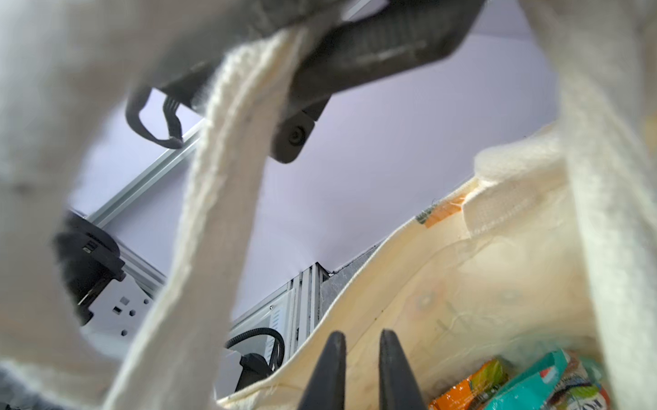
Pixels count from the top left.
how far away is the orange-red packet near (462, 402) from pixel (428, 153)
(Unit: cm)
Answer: 46.9 centimetres
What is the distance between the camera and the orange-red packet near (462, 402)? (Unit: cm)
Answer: 24.7 centimetres
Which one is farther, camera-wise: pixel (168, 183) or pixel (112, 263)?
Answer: pixel (168, 183)
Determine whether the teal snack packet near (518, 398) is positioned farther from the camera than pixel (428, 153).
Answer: no
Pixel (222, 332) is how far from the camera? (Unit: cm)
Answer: 7.4 centimetres
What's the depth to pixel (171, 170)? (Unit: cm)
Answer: 62.8 centimetres
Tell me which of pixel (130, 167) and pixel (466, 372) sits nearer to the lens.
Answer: pixel (466, 372)
